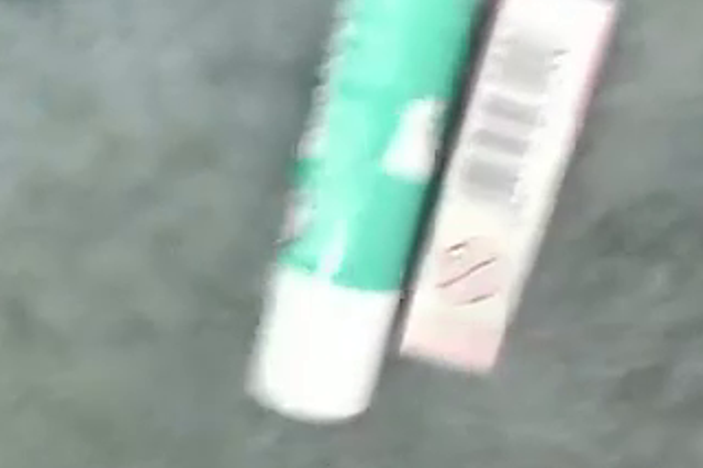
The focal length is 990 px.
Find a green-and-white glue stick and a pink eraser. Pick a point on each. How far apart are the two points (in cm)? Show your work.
Green-and-white glue stick: pixel (367, 132), depth ≈ 15.2 cm
Pink eraser: pixel (501, 176), depth ≈ 15.8 cm
Offset across the image ≈ 2.2 cm
Depth offset = 15.8 - 15.2 = 0.6 cm
Distance = √(offset across the image² + depth offset²) = √(2.2² + 0.6²) = 2.3 cm
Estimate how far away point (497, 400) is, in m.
0.185
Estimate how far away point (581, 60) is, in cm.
15.3
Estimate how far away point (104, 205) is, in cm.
16.5
